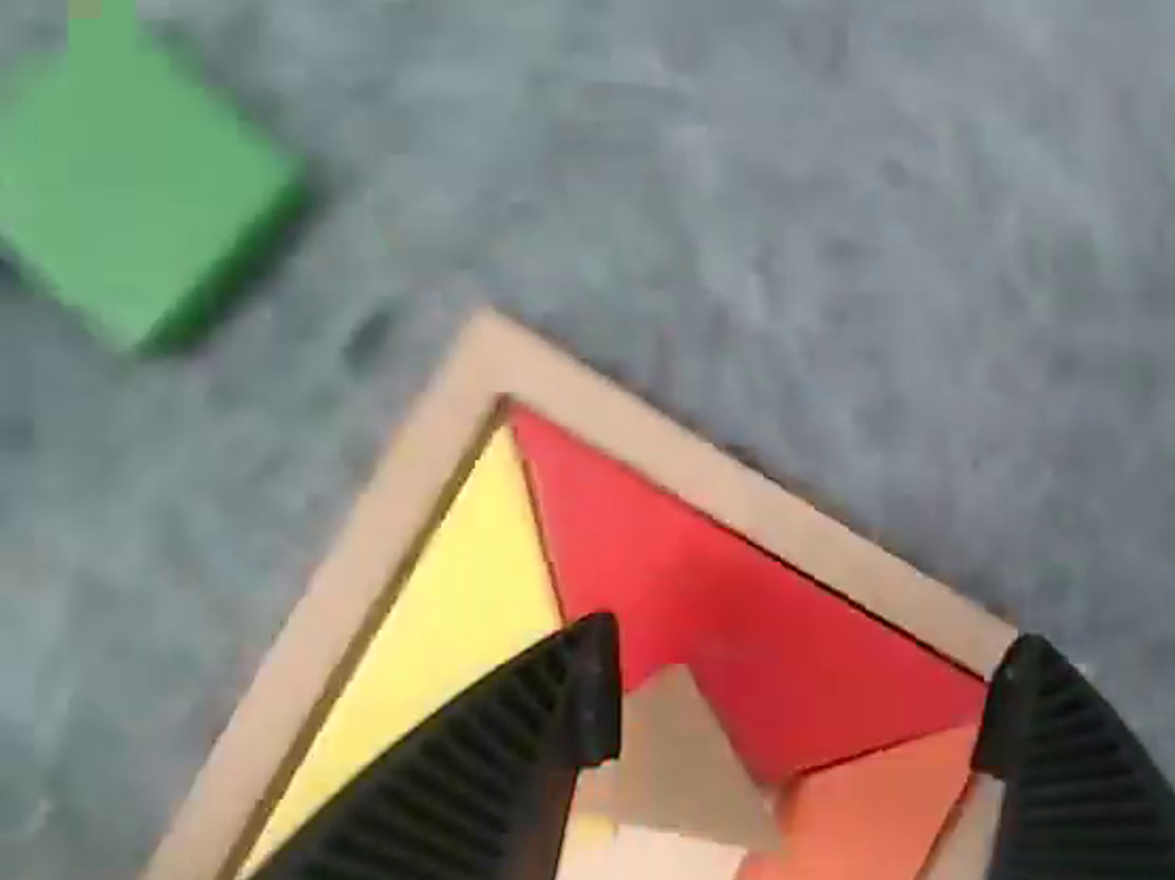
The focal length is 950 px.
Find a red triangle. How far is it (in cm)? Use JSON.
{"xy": [809, 683], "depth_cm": 15.8}
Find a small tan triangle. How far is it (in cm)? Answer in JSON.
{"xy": [681, 779], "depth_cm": 15.7}
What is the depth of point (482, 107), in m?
0.157
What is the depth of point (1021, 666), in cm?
11.4
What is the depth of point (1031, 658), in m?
0.116
